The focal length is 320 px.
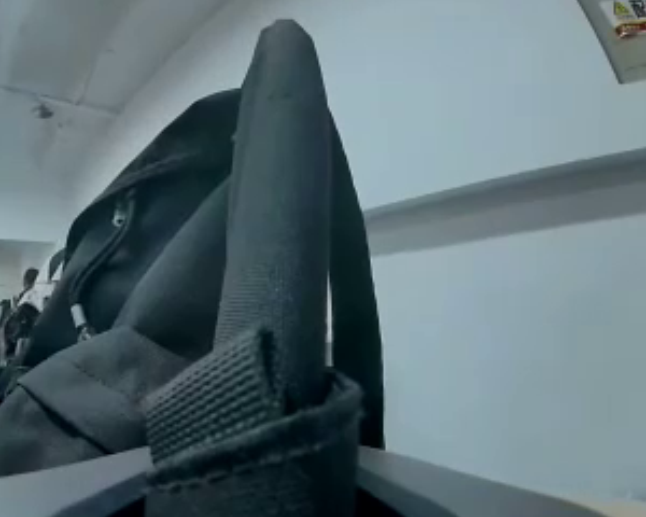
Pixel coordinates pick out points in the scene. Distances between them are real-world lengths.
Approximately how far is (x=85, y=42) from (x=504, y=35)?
2.530 metres

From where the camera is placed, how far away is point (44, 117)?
212.4 centimetres

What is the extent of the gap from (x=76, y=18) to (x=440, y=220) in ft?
8.332

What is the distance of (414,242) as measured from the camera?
1225 millimetres

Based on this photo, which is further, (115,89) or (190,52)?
(115,89)

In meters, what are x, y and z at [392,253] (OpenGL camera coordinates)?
(0.272, 0.022, -1.268)

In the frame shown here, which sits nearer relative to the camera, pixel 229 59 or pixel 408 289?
pixel 408 289

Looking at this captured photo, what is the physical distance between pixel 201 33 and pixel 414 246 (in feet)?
6.509

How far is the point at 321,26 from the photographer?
1334 millimetres

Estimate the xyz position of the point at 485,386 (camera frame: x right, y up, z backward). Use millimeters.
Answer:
(575, -432, -1048)

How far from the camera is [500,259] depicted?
1057mm

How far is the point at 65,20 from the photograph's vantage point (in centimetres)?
150.0

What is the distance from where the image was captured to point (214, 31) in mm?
1790

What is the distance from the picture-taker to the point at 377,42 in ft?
3.867

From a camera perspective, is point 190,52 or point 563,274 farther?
point 190,52

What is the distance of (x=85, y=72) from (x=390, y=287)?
2.686m

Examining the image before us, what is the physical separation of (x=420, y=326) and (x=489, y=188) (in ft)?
1.754

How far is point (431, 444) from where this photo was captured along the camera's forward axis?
3.675 feet

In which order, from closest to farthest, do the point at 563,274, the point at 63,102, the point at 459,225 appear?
the point at 563,274, the point at 459,225, the point at 63,102

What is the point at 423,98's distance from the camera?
108.0 cm

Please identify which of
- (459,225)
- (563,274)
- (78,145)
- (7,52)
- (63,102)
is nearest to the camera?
(563,274)

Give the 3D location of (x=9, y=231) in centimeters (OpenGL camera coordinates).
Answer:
(-336.0, 35.5, -255.0)

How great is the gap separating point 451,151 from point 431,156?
0.065 meters
